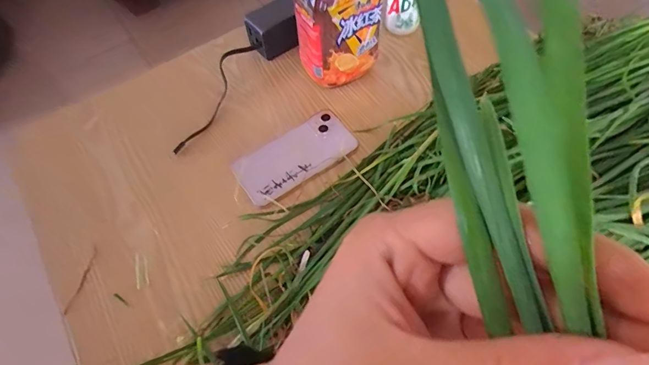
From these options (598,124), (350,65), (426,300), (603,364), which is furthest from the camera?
(350,65)

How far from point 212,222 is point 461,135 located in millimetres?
365

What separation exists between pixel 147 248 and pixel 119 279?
41 millimetres

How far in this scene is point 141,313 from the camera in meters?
0.370

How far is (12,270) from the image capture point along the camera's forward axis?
2.177 ft

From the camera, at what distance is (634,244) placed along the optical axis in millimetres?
298

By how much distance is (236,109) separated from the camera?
0.507m

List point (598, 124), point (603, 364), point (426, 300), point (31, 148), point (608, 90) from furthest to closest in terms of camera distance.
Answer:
point (31, 148) → point (608, 90) → point (598, 124) → point (426, 300) → point (603, 364)

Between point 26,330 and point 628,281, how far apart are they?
37.07 inches

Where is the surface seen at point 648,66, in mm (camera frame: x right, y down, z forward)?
(345, -123, 398)

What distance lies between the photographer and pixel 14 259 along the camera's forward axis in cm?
65.2

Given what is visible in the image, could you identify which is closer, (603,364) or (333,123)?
(603,364)

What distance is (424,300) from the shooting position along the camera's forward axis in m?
0.109

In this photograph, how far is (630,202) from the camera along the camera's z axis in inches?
11.84

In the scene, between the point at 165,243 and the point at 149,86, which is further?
the point at 149,86

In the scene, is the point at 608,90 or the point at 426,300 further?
the point at 608,90

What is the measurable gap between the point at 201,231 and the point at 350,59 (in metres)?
0.277

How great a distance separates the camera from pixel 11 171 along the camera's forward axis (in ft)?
1.812

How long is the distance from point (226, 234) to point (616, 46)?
0.478 metres

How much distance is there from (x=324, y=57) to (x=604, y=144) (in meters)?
0.311

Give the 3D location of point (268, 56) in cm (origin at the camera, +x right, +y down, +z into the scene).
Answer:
(-8.3, -18.5, 55.0)

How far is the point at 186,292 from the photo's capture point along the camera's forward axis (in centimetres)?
37.6

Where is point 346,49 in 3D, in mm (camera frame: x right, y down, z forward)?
(27, -163, 461)
